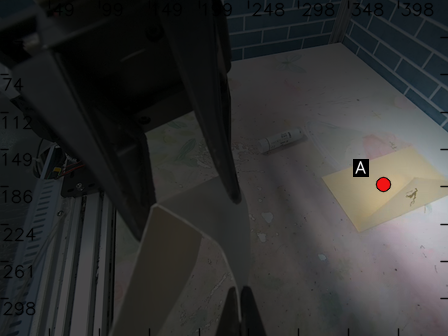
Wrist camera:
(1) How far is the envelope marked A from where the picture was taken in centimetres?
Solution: about 38.9 centimeters
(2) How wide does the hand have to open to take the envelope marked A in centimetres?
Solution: about 11.8 centimeters
